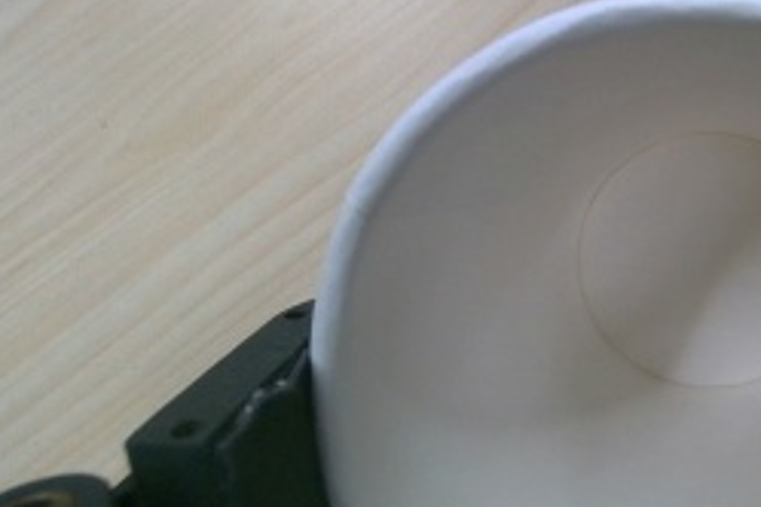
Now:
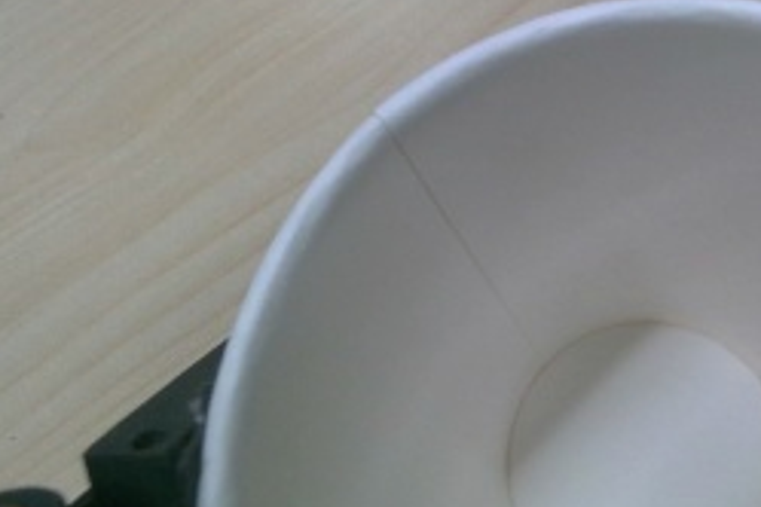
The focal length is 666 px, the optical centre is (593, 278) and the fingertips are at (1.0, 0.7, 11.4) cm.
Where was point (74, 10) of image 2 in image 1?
[157, 40]
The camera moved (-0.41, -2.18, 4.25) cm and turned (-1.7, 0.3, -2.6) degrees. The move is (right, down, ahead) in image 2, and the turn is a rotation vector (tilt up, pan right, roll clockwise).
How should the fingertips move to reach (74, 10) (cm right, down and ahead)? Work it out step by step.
In image 1: (157, 40)
Lens distortion: small
Corrected for the turn = (157, 40) rotated by (1.7, -0.3, 2.6) degrees = (159, -3)
Shift in x = 159 − 74 = 85 px
Pixels from centre = 159 − 593 = -434 px
Depth = (focal length × move right − pixels from centre × move ahead) ÷ shift = (666 × (-0.41) − (-434) × 4.25) ÷ 85 = (-273.06 − (-1844.5)) ÷ 85 = 1571.44 ÷ 85 = 18.5 cm
Right of the camera ≈ -14.6 cm
Down from the camera ≈ -7.5 cm
Offset = (right, down, depth) − fingertips = (-14.6, -7.5, 18.5) − (1.0, 0.7, 11.4) = (-15.6, -8.2, 7.1) cm
Is that point where the fingertips would close? no
